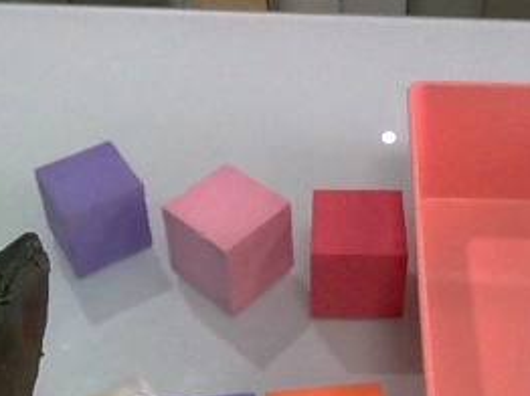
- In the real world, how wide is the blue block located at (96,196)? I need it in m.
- Approximately 0.070 m.
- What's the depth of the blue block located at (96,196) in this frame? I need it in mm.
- The depth is 552 mm.
